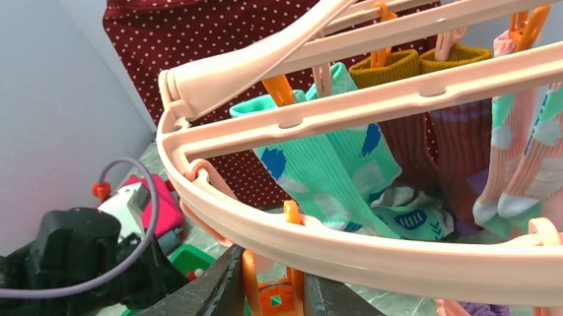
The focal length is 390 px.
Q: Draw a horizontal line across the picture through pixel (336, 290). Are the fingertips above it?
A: yes
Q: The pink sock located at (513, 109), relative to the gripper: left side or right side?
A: right
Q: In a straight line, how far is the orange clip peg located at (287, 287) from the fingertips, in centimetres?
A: 1.5
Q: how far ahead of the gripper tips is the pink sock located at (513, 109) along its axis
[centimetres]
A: 23.0
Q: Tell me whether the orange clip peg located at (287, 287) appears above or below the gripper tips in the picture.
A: below
